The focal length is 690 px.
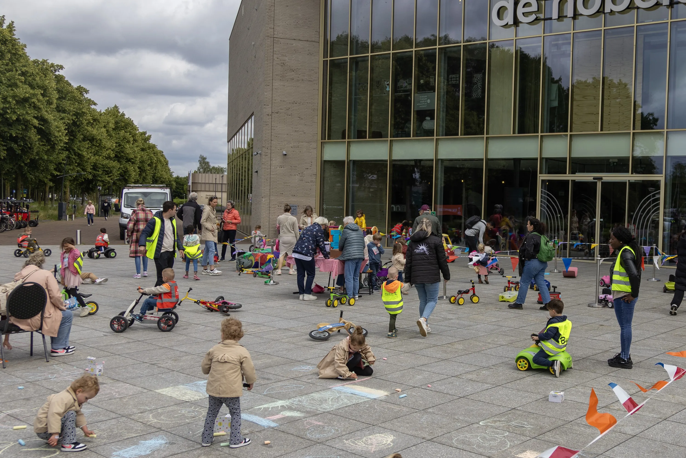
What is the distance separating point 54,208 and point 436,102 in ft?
208

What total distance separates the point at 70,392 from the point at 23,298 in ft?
9.98

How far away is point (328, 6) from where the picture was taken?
1142 inches

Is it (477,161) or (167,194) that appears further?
(167,194)

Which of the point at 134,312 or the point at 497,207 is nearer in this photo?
the point at 134,312

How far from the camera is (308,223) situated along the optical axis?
18333 mm

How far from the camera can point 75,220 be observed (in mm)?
68591

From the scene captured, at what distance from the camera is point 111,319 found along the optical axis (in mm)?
10929

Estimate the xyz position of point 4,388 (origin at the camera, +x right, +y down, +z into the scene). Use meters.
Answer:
(-3.65, 1.71, 7.57)

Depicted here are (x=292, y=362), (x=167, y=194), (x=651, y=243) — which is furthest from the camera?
(x=167, y=194)

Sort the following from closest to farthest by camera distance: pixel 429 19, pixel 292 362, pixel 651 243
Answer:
pixel 292 362, pixel 651 243, pixel 429 19

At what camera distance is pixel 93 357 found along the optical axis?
29.7 feet

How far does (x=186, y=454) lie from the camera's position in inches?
226

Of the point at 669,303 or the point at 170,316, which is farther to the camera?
the point at 669,303

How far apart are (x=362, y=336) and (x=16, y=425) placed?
148 inches

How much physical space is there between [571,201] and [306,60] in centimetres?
1244

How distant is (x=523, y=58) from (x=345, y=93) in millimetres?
7587

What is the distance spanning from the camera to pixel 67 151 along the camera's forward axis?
67.3 m

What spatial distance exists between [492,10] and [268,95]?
9.51m

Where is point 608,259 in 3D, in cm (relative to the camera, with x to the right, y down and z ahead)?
(705, 81, 1830)

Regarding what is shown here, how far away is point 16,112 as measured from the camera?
4628cm

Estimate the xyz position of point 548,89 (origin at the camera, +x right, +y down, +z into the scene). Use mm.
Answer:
(7177, -4858, 24005)

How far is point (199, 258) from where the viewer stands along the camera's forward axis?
678 inches
